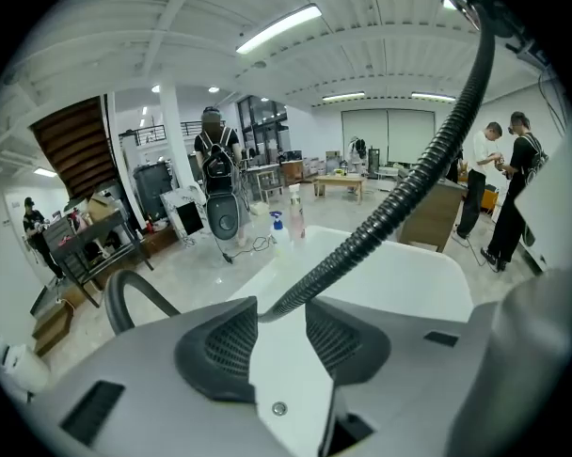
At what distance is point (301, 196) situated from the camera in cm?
326.9

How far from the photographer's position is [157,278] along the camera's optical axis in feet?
3.960

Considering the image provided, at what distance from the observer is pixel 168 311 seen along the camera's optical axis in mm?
216

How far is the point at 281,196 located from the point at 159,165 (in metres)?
2.562

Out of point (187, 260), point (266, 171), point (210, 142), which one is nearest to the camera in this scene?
point (210, 142)

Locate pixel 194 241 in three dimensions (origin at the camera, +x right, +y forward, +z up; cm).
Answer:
(-130.6, 180.0, -18.1)

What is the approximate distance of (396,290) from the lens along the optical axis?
0.524 m

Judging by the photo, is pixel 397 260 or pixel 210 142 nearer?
pixel 397 260

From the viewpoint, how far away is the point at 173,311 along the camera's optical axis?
22.8 cm

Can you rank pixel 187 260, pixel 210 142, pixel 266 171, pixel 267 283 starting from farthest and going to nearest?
1. pixel 266 171
2. pixel 187 260
3. pixel 210 142
4. pixel 267 283

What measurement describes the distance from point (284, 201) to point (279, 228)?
103.73 inches

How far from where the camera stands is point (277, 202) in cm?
302.7

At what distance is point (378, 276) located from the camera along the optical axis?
57.1 cm

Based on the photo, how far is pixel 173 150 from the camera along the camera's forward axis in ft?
5.231

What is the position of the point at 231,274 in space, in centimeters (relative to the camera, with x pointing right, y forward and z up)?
(-52.0, 127.9, -44.2)

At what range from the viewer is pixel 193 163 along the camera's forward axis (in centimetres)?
211.1

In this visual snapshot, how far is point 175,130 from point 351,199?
335.4 centimetres

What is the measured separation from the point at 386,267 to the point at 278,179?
3.169 meters

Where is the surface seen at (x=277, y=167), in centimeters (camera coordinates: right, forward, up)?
(-21.0, 327.5, 147.3)

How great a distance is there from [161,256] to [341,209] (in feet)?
9.684

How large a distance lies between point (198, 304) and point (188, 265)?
2.054 feet

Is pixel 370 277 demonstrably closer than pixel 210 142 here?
Yes

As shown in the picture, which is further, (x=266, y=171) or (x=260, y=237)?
(x=266, y=171)
